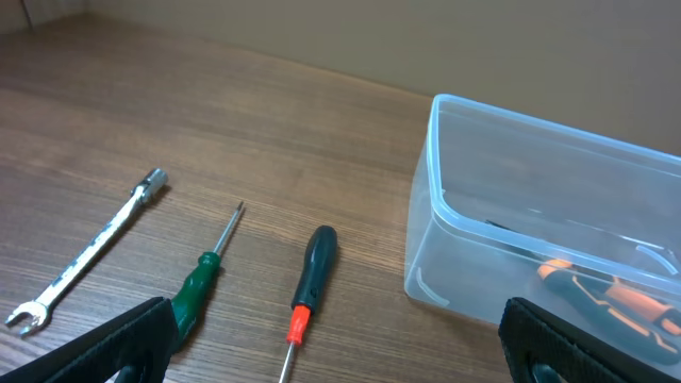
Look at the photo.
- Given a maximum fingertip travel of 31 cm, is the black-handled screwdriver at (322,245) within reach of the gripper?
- Yes
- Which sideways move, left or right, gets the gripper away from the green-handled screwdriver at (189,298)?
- Right
